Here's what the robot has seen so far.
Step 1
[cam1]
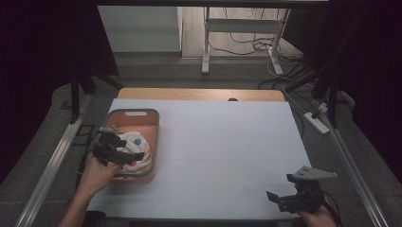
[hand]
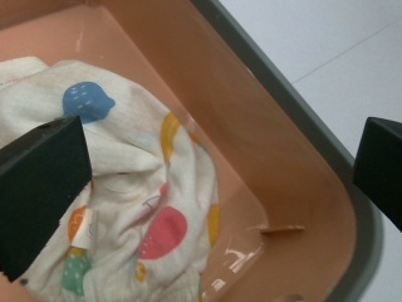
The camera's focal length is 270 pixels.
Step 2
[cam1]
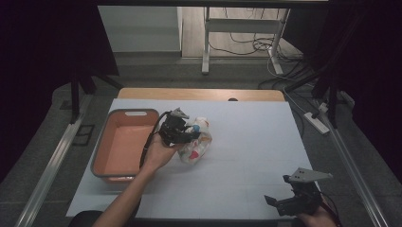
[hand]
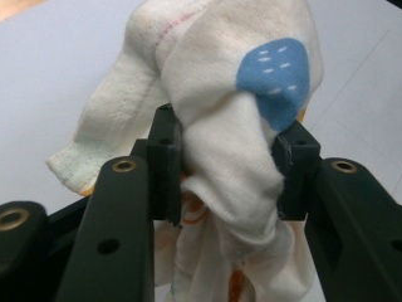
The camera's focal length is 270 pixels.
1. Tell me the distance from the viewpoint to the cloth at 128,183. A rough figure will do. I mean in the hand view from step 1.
about 163 mm
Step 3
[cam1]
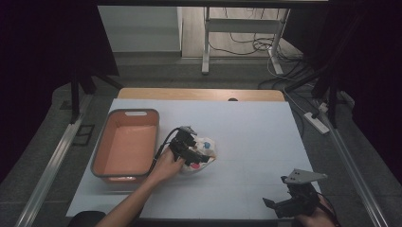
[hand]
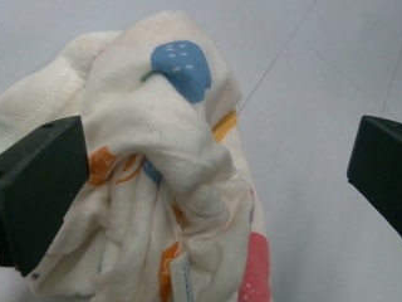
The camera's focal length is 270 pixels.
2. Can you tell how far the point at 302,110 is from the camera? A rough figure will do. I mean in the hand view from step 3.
about 183 mm
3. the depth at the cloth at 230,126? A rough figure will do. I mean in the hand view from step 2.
about 83 mm
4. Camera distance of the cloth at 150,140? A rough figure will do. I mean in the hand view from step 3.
about 81 mm
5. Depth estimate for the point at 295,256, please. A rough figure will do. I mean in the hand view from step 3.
about 143 mm
